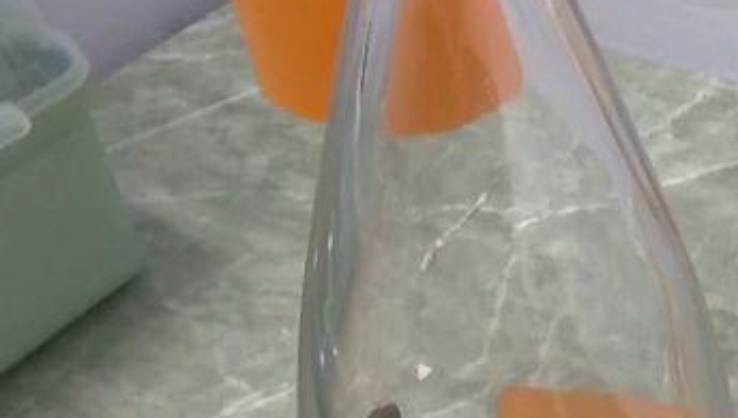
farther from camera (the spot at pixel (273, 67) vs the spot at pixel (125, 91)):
The spot at pixel (125, 91)
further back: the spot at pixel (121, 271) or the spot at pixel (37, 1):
The spot at pixel (37, 1)
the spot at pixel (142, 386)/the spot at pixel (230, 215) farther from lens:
The spot at pixel (230, 215)
